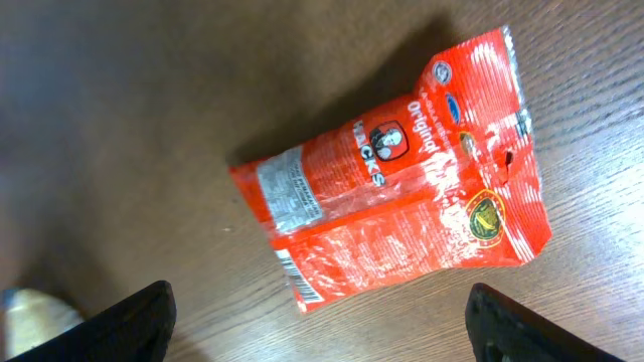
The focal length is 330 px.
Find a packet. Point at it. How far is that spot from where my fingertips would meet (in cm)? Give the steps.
Where the fingertips would meet: at (318, 299), depth ≈ 9.5 cm
Packet: at (397, 166), depth ≈ 16.2 cm
Forward = object depth - fingertip depth = 16.2 - 9.5 = 6.7 cm
Right of the fingertips ≈ 3.9 cm
Down from the fingertips ≈ -4.1 cm
Total distance = √(forward² + right² + down²) = √(6.7² + 3.9² + (-4.1)²) = 8.8 cm
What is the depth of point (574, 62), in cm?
14.8
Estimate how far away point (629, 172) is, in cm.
15.7
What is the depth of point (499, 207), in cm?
16.5
